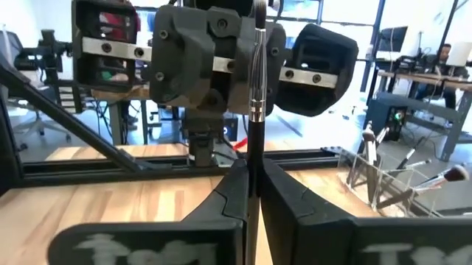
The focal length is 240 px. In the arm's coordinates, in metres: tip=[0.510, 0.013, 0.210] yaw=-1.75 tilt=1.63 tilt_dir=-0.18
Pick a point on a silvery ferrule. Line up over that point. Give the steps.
Silvery ferrule: pixel (257, 110)
Spot straight below the gripper: (257, 170)
Offset right in the picture ≈ -0.001 m
Offset up in the picture ≈ -0.004 m
Picture right, in the arm's axes = (cos(yaw), sin(yaw)) = (cos(-1.75), sin(-1.75)) = (-0.178, -0.984)
Picture up, in the arm's axes = (-sin(yaw), cos(yaw)) = (0.984, -0.178)
Move = offset right × picture right + offset up × picture up = -0.001 × (-0.178, -0.984) + (-0.004) × (0.984, -0.178) = (-0.004, 0.002) m
Target = tip + move = (0.510, 0.013) + (-0.004, 0.002) = (0.506, 0.015) m
Distance to move = √((-0.004)² + 0.002²) = 0.004 m
Lined up already (within 0.02 m)? 0.004 < 0.02, so yes
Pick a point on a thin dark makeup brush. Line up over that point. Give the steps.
Thin dark makeup brush: pixel (257, 87)
Spot straight below the gripper: (257, 170)
Offset right in the picture ≈ -0.002 m
Offset up in the picture ≈ -0.004 m
Picture right, in the arm's axes = (cos(yaw), sin(yaw)) = (cos(-1.75), sin(-1.75)) = (-0.178, -0.984)
Picture up, in the arm's axes = (-sin(yaw), cos(yaw)) = (0.984, -0.178)
Move = offset right × picture right + offset up × picture up = -0.002 × (-0.178, -0.984) + (-0.004) × (0.984, -0.178) = (-0.004, 0.003) m
Target = tip + move = (0.510, 0.013) + (-0.004, 0.003) = (0.506, 0.016) m
Distance to move = √((-0.004)² + 0.003²) = 0.005 m
Lined up already (within 0.02 m)? 0.005 < 0.02, so yes
